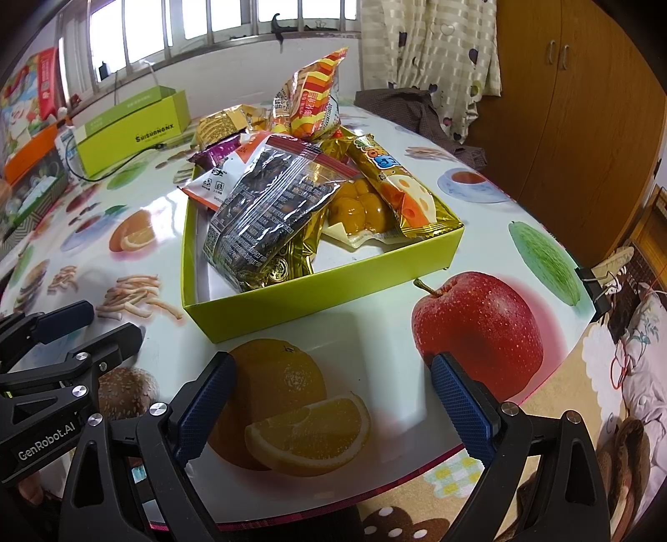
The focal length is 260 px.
Query: Does the camera see the lime-green cardboard tray at [325, 288] from a shorter distance than the spot at pixel [259, 126]?
Result: yes
Query: Does the camera see the spot at pixel [497, 243] from a shorter distance than the spot at pixel [397, 360]?
Result: no
Query: Does the camera see the spot at pixel [279, 190] from a shorter distance than the spot at pixel [115, 305]?
Result: yes
Query: Does the camera see the spot at pixel [352, 255] from a shorter distance than the spot at pixel [397, 264]?
Result: no
Query: How far is the glossy fruit-printed desk at [375, 329] from where the picture was taken, in meters? Round it. Tell me briefly.
Result: The glossy fruit-printed desk at [375, 329] sits about 0.14m away.
Query: Could you tell me how far apart the lime-green cardboard tray at [325, 288] and the glossy fruit-printed desk at [375, 329] really are, in meters? Round it. Tell me briefly.
Result: 0.04m or so.
